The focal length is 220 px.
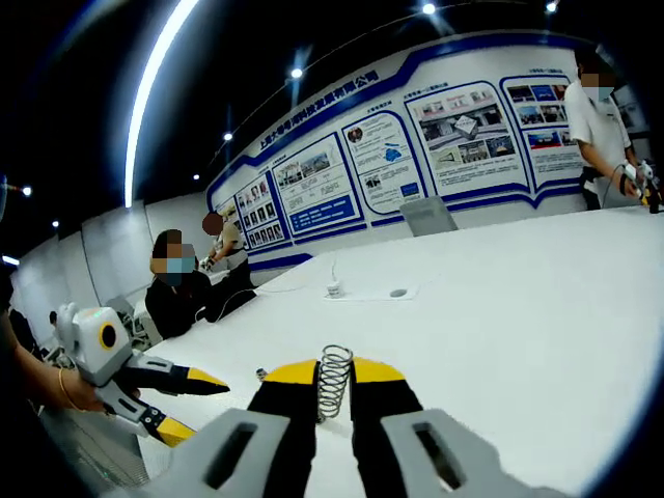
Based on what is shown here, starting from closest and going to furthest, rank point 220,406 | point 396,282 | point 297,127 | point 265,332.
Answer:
point 220,406 < point 265,332 < point 396,282 < point 297,127

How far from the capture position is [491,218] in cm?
166.3

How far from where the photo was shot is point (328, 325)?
0.446 m

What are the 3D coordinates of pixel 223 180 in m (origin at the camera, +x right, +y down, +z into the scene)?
(-2.200, -1.497, 3.683)

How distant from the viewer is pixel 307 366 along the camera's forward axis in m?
0.090

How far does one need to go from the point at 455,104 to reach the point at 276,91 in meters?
2.220

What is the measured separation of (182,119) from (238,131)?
3.648 feet

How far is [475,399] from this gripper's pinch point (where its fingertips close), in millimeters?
174

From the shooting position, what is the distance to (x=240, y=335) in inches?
19.68

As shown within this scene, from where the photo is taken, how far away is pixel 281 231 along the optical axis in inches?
127.50

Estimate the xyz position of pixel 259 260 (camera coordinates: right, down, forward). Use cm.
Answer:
(-140.3, 8.3, 385.9)

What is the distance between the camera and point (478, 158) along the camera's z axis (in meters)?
1.525

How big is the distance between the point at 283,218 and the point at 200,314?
2541 mm

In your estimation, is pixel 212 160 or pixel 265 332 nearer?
pixel 265 332

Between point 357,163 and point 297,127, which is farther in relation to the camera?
point 297,127

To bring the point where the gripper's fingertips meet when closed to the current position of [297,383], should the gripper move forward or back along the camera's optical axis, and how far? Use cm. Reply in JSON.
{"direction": "back", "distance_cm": 5.1}

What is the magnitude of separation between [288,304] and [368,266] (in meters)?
0.319

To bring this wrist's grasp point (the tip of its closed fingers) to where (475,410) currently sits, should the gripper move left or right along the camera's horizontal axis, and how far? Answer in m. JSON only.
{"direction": "right", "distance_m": 0.139}

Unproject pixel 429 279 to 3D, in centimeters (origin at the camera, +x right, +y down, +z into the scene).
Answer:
(23.1, 5.8, 50.6)

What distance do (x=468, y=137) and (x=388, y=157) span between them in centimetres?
84.6

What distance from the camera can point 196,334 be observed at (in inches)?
22.55

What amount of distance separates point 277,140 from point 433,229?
245.0cm

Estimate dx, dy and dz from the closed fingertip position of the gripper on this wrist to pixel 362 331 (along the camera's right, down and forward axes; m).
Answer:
(0.045, 0.076, 0.258)

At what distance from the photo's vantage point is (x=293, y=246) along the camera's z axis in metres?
3.229

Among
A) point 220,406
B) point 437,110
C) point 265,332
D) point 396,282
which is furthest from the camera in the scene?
point 437,110

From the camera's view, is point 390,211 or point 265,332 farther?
point 390,211

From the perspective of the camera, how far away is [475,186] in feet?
5.396
